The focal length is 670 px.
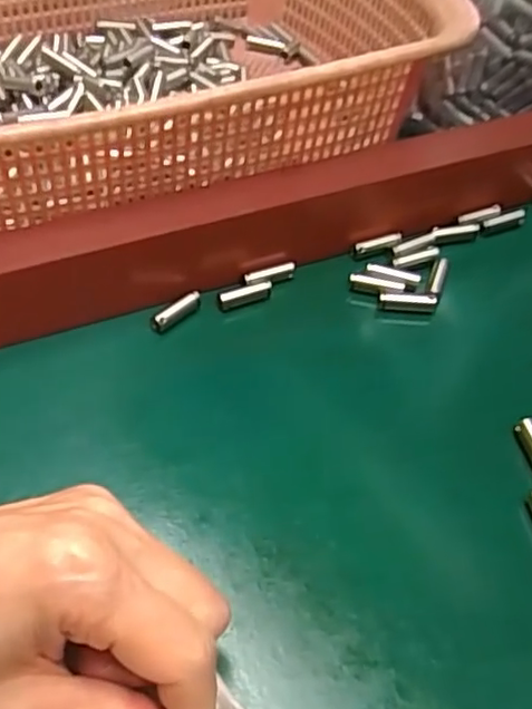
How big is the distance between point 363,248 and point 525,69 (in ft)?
0.422

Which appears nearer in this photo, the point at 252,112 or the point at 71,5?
the point at 252,112

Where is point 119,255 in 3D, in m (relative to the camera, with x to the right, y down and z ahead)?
(-0.060, -0.039, 0.282)

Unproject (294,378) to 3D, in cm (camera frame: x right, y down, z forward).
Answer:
(3.4, 3.2, 82.0)

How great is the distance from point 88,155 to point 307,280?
0.112 m

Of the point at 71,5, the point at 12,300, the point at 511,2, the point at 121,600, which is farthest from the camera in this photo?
the point at 71,5

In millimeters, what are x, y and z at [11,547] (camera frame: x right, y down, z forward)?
(-61, 46, 153)

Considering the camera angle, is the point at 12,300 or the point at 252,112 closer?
the point at 12,300

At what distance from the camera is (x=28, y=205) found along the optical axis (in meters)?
0.301

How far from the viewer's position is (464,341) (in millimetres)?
726

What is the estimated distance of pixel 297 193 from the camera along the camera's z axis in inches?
12.09

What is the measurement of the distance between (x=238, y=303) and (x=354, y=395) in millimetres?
519

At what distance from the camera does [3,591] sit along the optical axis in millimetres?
147

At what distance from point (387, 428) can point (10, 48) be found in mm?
560

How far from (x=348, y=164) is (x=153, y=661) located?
239 millimetres

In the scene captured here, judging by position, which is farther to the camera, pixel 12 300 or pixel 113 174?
pixel 113 174

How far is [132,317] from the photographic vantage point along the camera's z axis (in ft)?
0.999

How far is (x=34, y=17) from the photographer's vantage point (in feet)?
1.418

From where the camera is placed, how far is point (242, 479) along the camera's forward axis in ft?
2.820

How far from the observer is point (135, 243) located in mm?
281

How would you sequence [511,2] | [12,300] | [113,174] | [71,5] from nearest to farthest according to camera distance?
[12,300], [113,174], [511,2], [71,5]

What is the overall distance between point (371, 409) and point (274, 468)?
14.7 cm

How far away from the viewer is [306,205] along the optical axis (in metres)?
0.312
